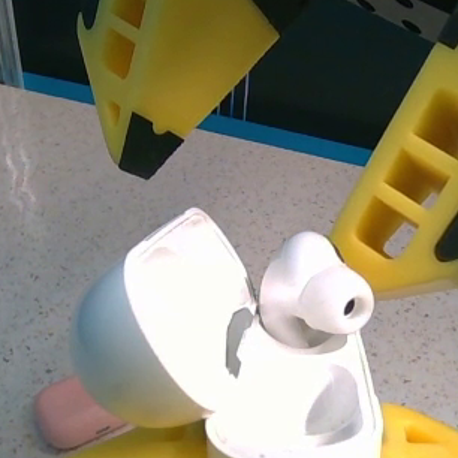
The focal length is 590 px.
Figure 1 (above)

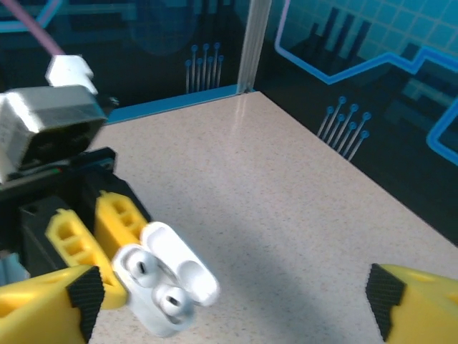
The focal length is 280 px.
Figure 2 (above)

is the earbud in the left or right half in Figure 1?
right

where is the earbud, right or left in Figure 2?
left

